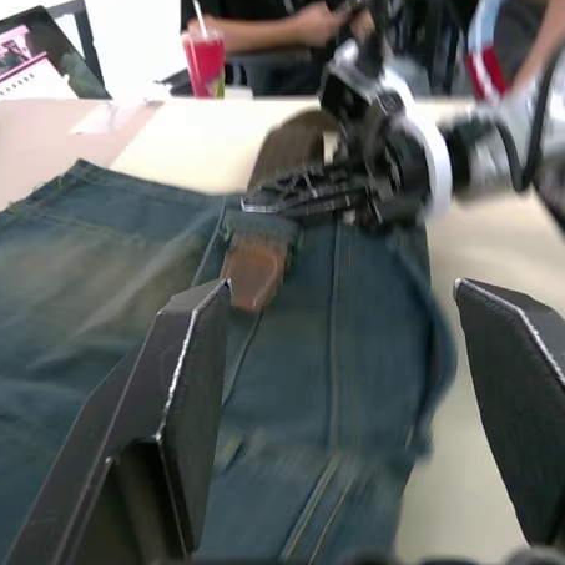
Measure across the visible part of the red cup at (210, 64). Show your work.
Physical size ≈ 7.4 cm
Endpoints: (188, 66), (224, 63)
Apparent size = √((224 − 188)² + (66 − 63)²) = 36 px
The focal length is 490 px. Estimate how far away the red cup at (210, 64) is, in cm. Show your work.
Distance from the camera = focal length × physical size ÷ apparent size = 490 × 7.4 ÷ 36 = 100.7 cm
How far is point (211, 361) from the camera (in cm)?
7.9
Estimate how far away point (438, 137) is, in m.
0.281
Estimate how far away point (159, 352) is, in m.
0.069
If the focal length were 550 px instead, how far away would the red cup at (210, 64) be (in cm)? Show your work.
Distance from the camera = focal length × physical size ÷ apparent size = 550 × 7.4 ÷ 36 = 113.1 cm
